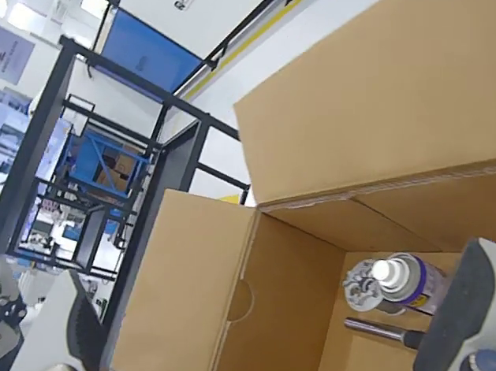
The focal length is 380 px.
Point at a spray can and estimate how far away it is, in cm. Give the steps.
Pixel: (407, 281)
Edges: (399, 304), (415, 256)
Apparent size = √((415 - 399)² + (304 - 256)²) = 51 px
Real size ≈ 4.5 cm
Distance from the camera = focal length × real size / apparent size = 380 × 4.5 / 51 = 33.5 cm
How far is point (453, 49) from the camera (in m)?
0.216
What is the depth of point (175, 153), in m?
1.029
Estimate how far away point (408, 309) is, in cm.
39.1
